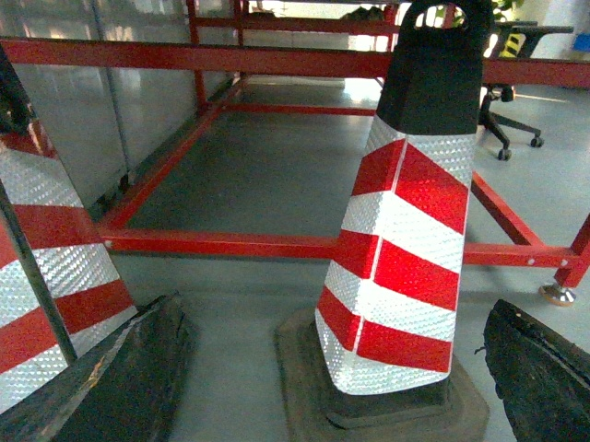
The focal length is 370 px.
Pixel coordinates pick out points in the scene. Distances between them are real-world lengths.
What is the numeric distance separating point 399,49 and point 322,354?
1.761 ft

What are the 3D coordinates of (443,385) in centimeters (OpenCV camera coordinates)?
(24.0, 26.6, 63.4)

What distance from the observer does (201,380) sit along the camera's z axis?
71.4cm

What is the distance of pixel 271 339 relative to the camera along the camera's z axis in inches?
31.70

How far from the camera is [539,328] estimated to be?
0.082 metres

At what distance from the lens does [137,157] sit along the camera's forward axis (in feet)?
4.591

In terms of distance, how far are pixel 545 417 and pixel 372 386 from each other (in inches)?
22.12

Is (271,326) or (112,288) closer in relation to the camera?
(112,288)

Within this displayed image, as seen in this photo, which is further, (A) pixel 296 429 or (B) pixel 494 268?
(B) pixel 494 268

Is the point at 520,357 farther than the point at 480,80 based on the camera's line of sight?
No

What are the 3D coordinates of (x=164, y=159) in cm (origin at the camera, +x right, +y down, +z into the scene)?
(-49.2, -25.0, 132.0)

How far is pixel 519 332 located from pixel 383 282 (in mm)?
437

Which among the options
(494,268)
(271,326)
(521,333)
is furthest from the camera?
(494,268)

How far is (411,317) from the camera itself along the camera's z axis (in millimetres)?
550

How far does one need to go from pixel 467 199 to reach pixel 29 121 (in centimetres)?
55.2

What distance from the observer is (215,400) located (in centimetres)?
68.1

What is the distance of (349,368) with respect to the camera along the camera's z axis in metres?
0.580

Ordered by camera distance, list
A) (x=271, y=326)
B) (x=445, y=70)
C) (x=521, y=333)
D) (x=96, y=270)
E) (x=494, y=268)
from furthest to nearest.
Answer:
(x=494, y=268) > (x=271, y=326) > (x=96, y=270) > (x=445, y=70) > (x=521, y=333)

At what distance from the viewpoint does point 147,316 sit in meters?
0.085

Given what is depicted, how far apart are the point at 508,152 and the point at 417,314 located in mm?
1668

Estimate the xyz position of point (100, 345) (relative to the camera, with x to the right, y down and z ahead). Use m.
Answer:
(-0.041, 0.024, 0.076)

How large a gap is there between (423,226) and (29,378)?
523mm

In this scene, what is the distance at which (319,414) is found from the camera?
645 mm
